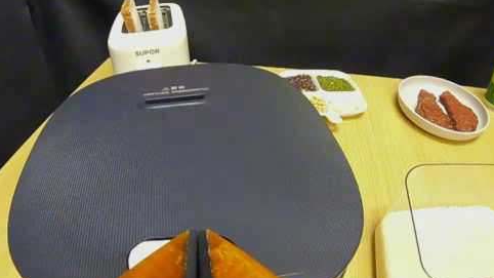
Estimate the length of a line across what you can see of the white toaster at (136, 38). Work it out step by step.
Actual span: about 11.9 cm
Edges: (107, 42), (186, 32)
Apparent span = sqrt((186 - 107)^2 + (42 - 32)^2) = 80 px
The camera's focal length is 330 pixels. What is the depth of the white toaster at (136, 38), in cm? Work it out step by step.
Depth = focal length * actual span / apparent span = 330 * 11.9 / 80 = 49.1 cm
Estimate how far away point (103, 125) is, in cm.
21.2
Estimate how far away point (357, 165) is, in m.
0.42
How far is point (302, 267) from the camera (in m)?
0.13
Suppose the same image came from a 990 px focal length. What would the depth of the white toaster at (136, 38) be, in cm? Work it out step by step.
Depth = focal length * actual span / apparent span = 990 * 11.9 / 80 = 147.3 cm
